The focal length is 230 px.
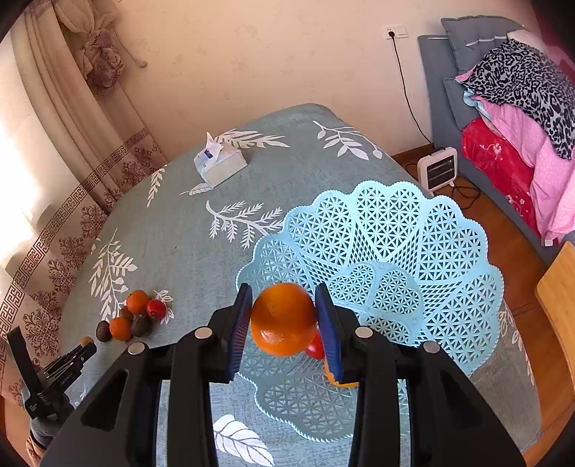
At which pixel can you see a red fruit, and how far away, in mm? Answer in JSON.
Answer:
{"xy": [316, 347], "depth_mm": 161}

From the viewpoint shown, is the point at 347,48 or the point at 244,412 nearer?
the point at 244,412

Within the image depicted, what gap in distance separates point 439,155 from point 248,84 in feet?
3.615

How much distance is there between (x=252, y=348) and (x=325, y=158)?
0.314 meters

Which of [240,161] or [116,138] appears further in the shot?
[116,138]

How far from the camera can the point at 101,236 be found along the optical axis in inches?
21.20

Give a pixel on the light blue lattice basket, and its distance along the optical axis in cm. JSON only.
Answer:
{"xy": [414, 250], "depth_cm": 18.9}

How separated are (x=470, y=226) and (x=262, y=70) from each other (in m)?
1.204

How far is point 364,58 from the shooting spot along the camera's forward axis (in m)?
0.942

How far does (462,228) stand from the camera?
5.57 inches

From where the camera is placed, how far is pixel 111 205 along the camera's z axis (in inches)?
26.52

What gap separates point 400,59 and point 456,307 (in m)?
1.468

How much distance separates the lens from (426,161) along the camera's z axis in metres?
1.031

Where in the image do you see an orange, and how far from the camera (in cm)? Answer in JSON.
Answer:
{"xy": [283, 318], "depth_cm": 10.4}

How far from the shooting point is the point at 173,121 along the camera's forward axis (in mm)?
1043

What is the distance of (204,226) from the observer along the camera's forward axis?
0.370 metres

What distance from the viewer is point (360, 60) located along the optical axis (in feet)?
3.130

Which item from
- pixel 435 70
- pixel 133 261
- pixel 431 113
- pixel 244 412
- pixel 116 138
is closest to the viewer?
pixel 244 412

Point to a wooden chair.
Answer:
[562,305]

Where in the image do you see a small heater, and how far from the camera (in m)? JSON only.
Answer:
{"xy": [438, 168], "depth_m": 1.062}

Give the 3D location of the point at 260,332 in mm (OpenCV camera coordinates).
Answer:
(-13, 50, 106)

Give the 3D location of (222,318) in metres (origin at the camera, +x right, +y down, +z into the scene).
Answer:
(-0.027, 0.036, 0.088)
